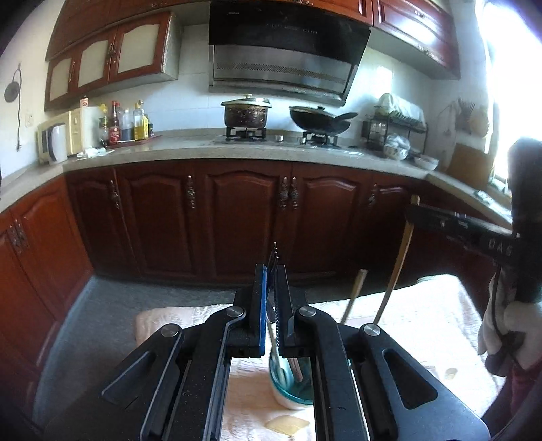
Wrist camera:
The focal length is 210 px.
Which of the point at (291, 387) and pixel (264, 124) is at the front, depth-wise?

the point at (291, 387)

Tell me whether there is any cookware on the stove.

Yes, there is.

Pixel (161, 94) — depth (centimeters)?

109.9 centimeters

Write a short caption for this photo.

A robotic gripper works over a table in a kitchen with dark wooden cabinets.

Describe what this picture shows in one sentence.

A black gripper reaches toward a teal-and-white container holding long utensils on a light patterned cloth, in a kitchen with dark reddish-brown wooden cabinets and a stove with cookware on it.

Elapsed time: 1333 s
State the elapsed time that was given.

The elapsed time is 1333 s.

